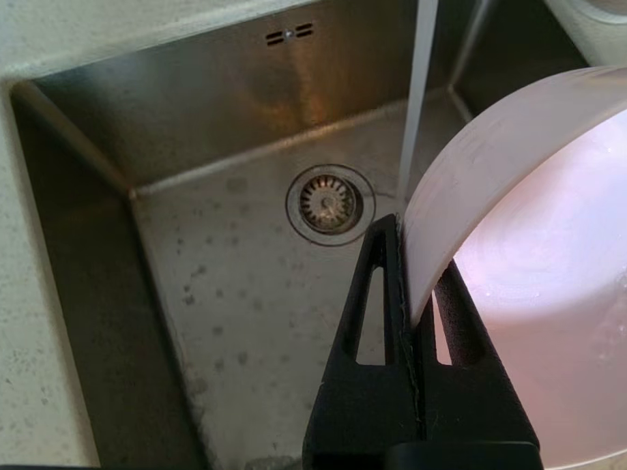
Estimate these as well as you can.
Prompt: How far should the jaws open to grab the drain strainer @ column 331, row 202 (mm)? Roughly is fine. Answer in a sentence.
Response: The estimated width of the drain strainer @ column 331, row 202 is 111 millimeters.

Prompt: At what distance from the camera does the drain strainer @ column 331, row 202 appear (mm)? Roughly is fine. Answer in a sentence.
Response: The range from the camera to the drain strainer @ column 331, row 202 is 561 millimeters.

